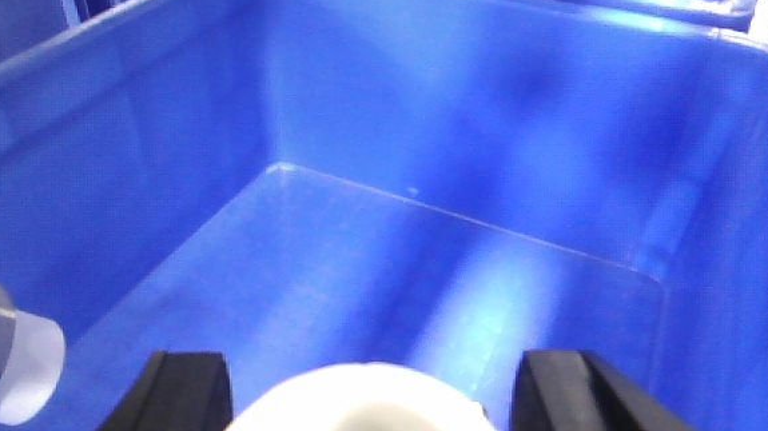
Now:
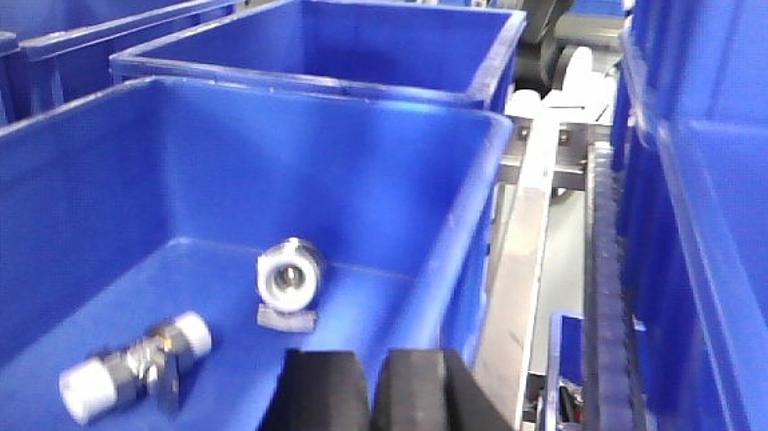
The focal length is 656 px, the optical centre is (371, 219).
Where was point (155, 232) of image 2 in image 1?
[252, 157]
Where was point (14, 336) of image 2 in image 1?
[74, 315]
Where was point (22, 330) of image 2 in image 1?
[84, 305]
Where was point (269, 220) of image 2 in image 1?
[398, 157]
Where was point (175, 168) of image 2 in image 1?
[281, 79]
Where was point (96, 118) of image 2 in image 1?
[178, 15]
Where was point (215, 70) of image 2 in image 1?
out of view
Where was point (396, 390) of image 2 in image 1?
on the gripper
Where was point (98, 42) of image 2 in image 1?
out of view
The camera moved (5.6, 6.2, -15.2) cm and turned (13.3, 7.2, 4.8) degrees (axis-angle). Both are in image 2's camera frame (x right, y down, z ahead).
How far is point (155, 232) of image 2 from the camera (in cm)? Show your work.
In image 1: (252, 157)
Lens distortion: small
Corrected for the turn = (252, 157) rotated by (-13.3, -7.2, -4.8) degrees = (164, 325)
Disparity in y = 325 - 232 = 93 px
Pixels from centre = 325 - 219 = 106 px
Depth = (focal length * move down - pixels from centre * move ahead) / disparity = (656 * 6.2 - 106 * (-15.2)) / 93 = (4067.2 - (-1611.2)) / 93 = 5678.4 / 93 = 61.1 cm
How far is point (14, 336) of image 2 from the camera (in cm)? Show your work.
In image 1: (74, 315)
Lens distortion: small
Corrected for the turn = (74, 315) rotated by (-13.3, -7.2, -4.8) degrees = (-41, 525)
Disparity in y = 525 - 336 = 189 px
Pixels from centre = 525 - 219 = 306 px
Depth = (focal length * move down - pixels from centre * move ahead) / disparity = (656 * 6.2 - 306 * (-15.2)) / 189 = (4067.2 - (-4651.2)) / 189 = 8718.4 / 189 = 46.1 cm
